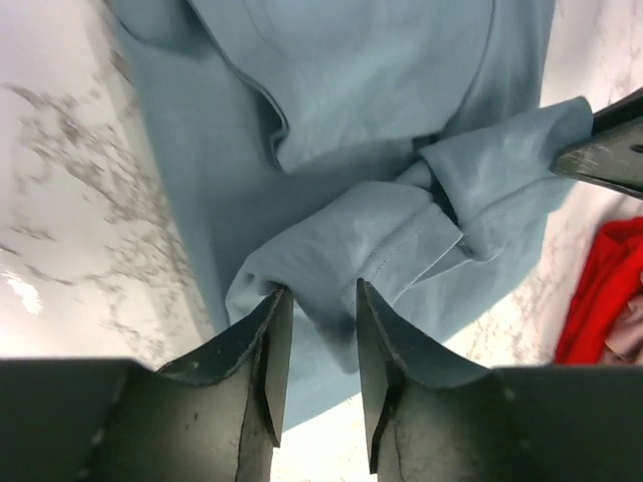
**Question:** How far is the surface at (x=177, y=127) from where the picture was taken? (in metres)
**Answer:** 0.158 metres, roughly.

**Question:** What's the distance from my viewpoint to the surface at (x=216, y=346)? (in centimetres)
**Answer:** That's 8.8 centimetres.

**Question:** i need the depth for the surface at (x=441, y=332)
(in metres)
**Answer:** Its depth is about 0.272 metres.

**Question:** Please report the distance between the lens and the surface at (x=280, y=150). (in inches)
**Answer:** I'd say 6.7 inches.

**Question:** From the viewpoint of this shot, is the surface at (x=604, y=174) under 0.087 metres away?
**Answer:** No.

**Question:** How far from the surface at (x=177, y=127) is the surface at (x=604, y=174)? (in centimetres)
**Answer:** approx 20.9 centimetres

